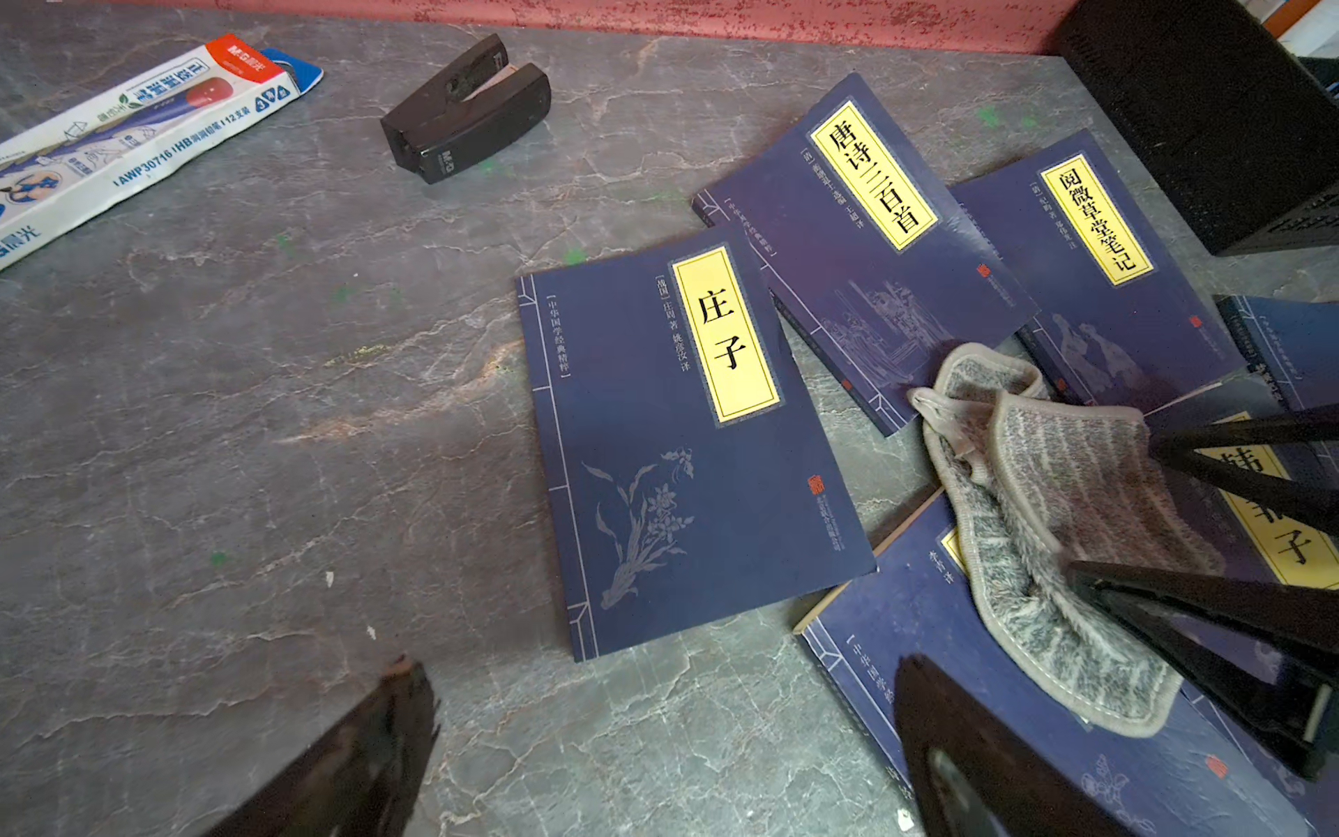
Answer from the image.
Prompt: What is the longest dimension of the black stapler @ (x=481, y=102) in m?
Response: 0.103

Prompt: Measure longest side of the yellow title label @ (x=844, y=137). Answer in m.
Response: 0.092

Prompt: Which lies at the greater depth: the cloth or the yellow title label @ (x=844, y=137)?
Response: yellow title label

Prompt: I need the actual distance from the cloth @ (x=1048, y=472) to the yellow title label @ (x=844, y=137), not the on-screen one. Answer in m.
Response: 0.222

